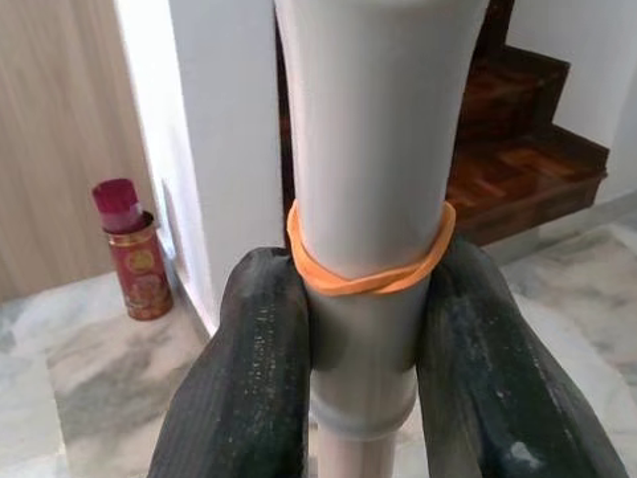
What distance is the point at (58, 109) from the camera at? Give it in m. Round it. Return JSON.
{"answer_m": 1.08}

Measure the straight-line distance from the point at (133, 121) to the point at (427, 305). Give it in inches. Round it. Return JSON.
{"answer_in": 46}

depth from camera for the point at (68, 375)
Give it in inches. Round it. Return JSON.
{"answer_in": 42}

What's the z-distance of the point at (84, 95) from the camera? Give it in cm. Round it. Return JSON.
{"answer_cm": 109}

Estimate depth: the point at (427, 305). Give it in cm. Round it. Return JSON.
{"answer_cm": 8}

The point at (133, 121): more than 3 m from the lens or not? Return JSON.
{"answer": false}

